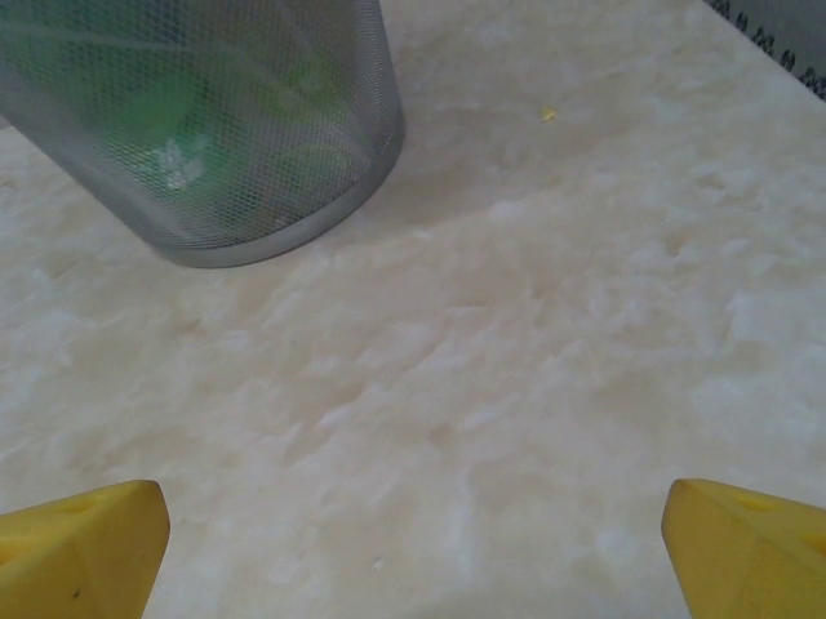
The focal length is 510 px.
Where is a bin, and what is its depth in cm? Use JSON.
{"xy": [245, 168], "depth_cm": 26.2}
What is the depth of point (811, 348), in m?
0.208
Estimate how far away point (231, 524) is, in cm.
22.4
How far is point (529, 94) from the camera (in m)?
0.348
